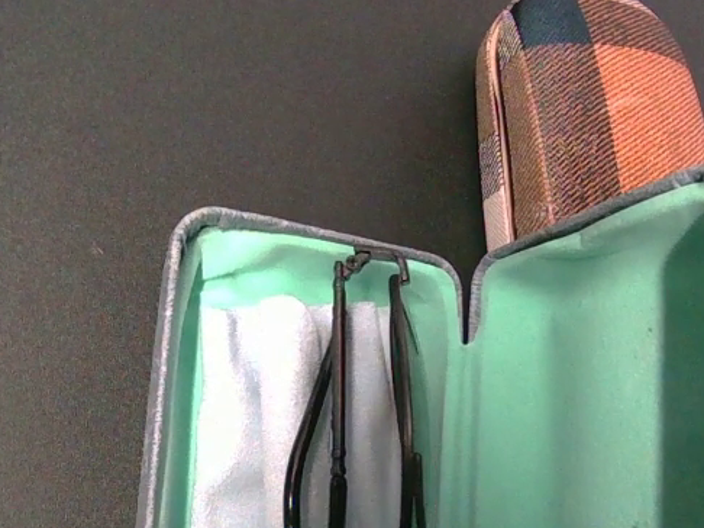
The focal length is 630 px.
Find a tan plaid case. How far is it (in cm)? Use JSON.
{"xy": [590, 118], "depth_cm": 15.1}
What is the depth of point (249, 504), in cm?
12.4
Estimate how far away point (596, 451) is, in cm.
11.6
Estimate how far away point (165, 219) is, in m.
0.135
